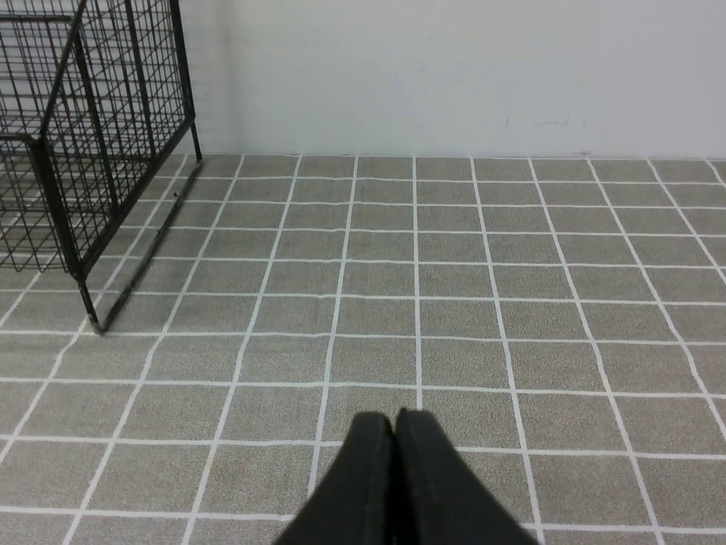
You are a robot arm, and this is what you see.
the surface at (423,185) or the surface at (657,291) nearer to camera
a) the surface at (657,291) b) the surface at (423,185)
a
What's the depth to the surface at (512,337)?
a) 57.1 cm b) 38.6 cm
b
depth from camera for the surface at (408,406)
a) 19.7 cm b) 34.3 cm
b
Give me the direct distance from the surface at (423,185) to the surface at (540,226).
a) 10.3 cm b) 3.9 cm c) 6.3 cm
a
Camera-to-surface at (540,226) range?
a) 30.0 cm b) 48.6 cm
b
